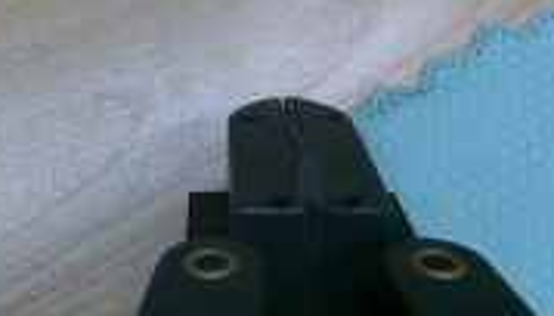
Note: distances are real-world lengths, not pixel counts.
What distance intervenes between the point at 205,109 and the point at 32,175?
0.03 meters

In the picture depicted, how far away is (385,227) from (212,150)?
4.4 cm

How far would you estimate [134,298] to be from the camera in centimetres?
10.4

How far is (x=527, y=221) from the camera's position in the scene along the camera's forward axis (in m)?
0.12

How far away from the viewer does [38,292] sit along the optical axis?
0.333 ft

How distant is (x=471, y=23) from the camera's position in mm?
135

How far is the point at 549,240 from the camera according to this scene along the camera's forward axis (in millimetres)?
122

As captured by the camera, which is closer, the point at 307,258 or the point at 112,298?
the point at 307,258

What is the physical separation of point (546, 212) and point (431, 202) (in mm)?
21

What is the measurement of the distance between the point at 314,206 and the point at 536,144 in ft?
0.22

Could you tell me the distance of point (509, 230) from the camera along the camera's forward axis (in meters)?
0.12

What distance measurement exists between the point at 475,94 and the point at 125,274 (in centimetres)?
7.2

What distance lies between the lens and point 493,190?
12.3cm

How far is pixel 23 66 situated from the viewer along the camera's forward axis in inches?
4.43

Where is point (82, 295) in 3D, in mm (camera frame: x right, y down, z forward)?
(-30, 21, 103)

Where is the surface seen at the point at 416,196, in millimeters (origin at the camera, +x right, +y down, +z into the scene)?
(24, 7, 120)

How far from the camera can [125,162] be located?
0.11m

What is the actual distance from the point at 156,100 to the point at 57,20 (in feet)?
0.08

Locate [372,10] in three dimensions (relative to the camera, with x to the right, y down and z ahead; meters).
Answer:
(0.018, -0.029, 0.131)
